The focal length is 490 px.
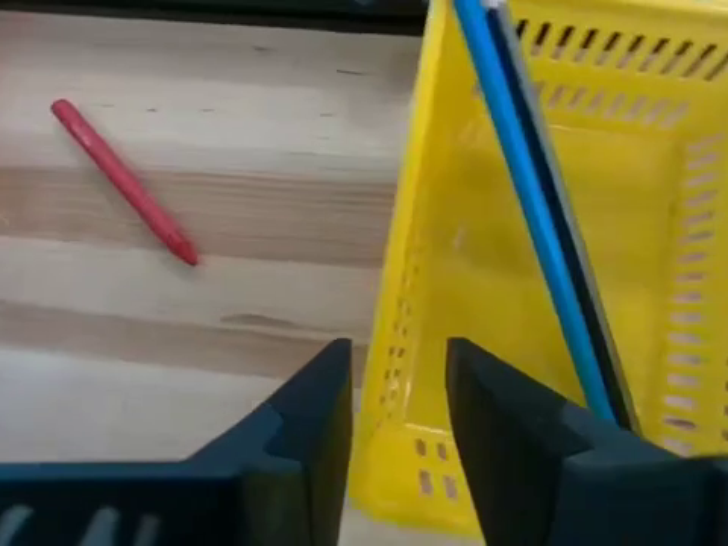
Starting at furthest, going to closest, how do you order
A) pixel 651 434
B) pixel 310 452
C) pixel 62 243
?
pixel 62 243 > pixel 651 434 > pixel 310 452

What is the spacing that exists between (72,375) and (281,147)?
0.387 ft

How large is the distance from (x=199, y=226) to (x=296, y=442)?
144 mm

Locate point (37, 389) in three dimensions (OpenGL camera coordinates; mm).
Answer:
(-124, -44, -182)

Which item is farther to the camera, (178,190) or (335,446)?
(178,190)

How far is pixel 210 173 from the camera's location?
19.2 cm

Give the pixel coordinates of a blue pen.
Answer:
(530, 213)

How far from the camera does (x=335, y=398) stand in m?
0.076

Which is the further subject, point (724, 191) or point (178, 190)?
point (178, 190)

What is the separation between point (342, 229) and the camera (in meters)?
0.188

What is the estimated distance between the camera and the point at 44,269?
0.618ft

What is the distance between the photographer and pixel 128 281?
0.187 metres

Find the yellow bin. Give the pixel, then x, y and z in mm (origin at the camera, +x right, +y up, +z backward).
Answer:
[713,273], at (110, 0, -155)

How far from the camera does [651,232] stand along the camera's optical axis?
0.579 feet

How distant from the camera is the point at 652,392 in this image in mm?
169

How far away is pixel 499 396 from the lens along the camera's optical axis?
0.077m

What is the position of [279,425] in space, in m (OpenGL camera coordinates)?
(-0.011, -0.021, -0.066)

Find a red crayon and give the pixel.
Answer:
[123, 179]

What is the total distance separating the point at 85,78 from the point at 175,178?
0.192 ft

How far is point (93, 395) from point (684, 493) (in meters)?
0.193
